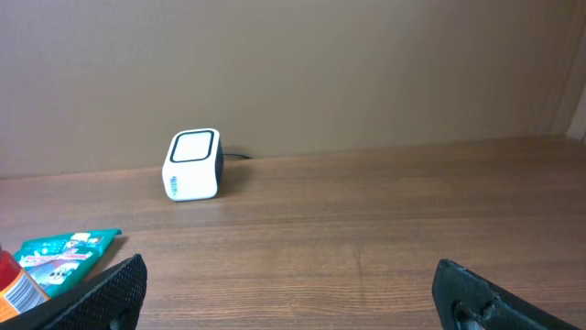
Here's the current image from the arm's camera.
Prompt: Tell me the horizontal and vertical moves to align the end effector with the barcode. Give it in metres. Reply in plain English.
Response: I'd say 0.19 meters left and 0.10 meters down.

Prompt: Robot self-check: advance 0.19 meters in gripper direction; still short of the barcode? Yes or no?
Response: no

